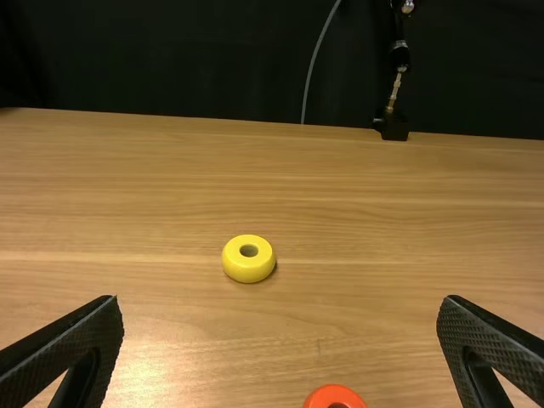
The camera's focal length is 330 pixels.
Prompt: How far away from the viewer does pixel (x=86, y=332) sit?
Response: That's 0.068 meters.

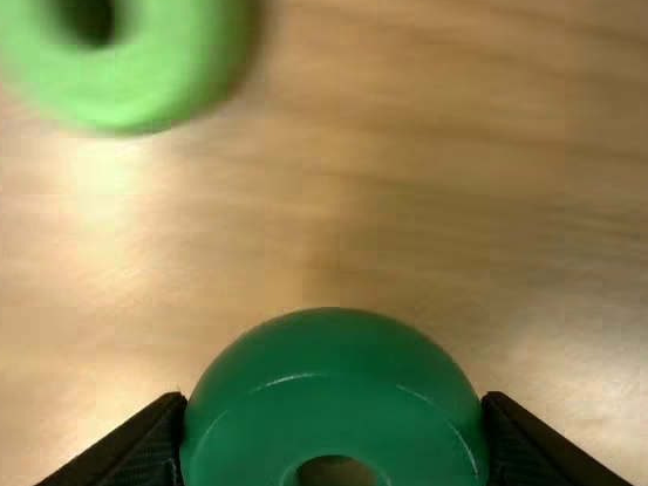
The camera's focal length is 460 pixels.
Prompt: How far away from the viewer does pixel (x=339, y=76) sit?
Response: That's 0.112 meters.

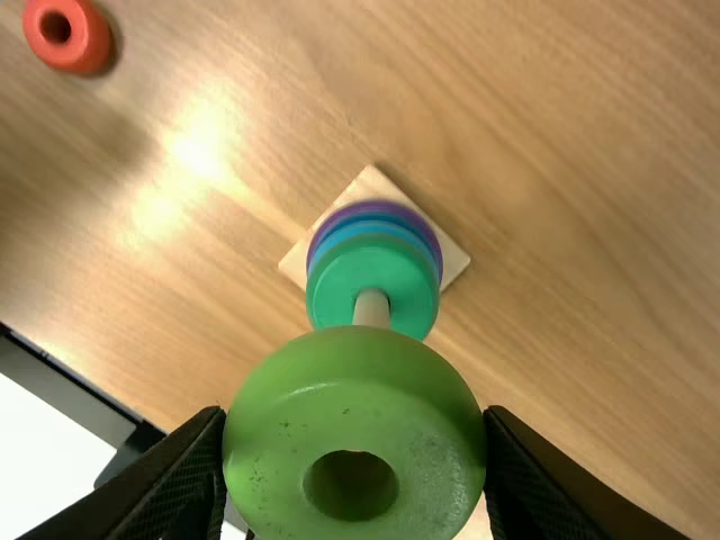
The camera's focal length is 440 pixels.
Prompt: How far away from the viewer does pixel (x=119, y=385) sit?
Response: That's 0.313 meters.

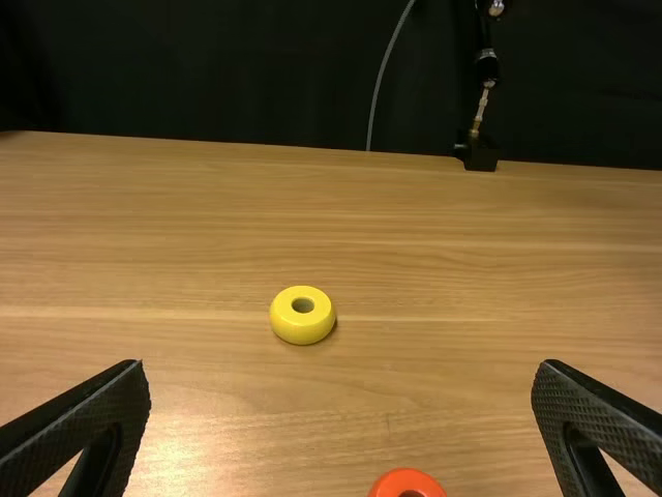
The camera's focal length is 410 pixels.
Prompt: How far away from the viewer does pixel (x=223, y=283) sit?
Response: That's 0.337 meters.

